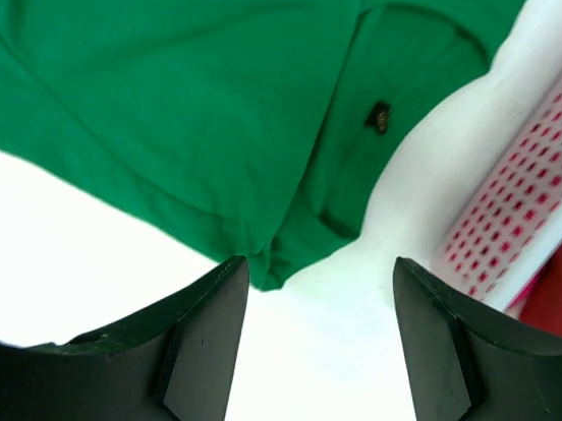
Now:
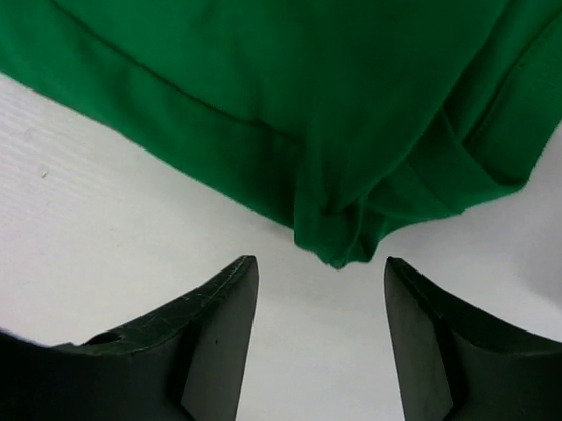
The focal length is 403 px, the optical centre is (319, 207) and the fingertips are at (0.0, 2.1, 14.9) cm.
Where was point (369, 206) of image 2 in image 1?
[276, 255]
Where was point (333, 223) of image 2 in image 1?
[254, 262]
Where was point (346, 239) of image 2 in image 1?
[259, 272]
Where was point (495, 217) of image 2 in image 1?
[352, 260]
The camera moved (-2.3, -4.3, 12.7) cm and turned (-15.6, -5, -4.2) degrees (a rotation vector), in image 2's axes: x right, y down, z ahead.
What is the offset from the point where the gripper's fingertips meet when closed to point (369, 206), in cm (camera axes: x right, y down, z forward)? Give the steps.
Same point in image 1: (276, 255)
Lens distortion: small
Without the rotation = (276, 255) rotated by (15.6, 5, 4.2) degrees = (312, 143)
Parallax in y = 143 - 206 = -63 px
Pixels from centre = 143 - 207 = -64 px
Depth = (focal length · move down - pixels from centre · move ahead) / parallax = (403 · (-4.3) - (-64) · 12.7) / (-63) = (-1732.9 - (-812.8)) / (-63) = -920.1 / (-63) = 14.6 cm
Right of the camera = (x - centre x) · depth / focal length = (369 - 319) · 14.6 / 403 = 1.8 cm
Down from the camera = (y - centre y) · depth / focal length = (206 - 207) · 14.6 / 403 = 0.0 cm
Offset = (right, down, depth) - fingertips = (1.8, 0.0, 14.6) - (0.0, 2.1, 14.9) = (1.8, -2.1, -0.3) cm
Between the fingers? maybe
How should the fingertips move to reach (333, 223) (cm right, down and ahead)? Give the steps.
Same point in image 1: (254, 262)
Lens distortion: small
Without the rotation = (254, 262) rotated by (15.6, 5, 4.2) degrees = (290, 148)
Parallax in y = 148 - 223 = -75 px
Pixels from centre = 148 - 207 = -59 px
Depth = (focal length · move down - pixels from centre · move ahead) / parallax = (403 · (-4.3) - (-59) · 12.7) / (-75) = (-1732.9 - (-749.3)) / (-75) = -983.6 / (-75) = 13.1 cm
Right of the camera = (x - centre x) · depth / focal length = (333 - 319) · 13.1 / 403 = 0.5 cm
Down from the camera = (y - centre y) · depth / focal length = (223 - 207) · 13.1 / 403 = 0.5 cm
Offset = (right, down, depth) - fingertips = (0.5, 0.5, 13.1) - (0.0, 2.1, 14.9) = (0.5, -1.6, -1.8) cm
Between the fingers? no
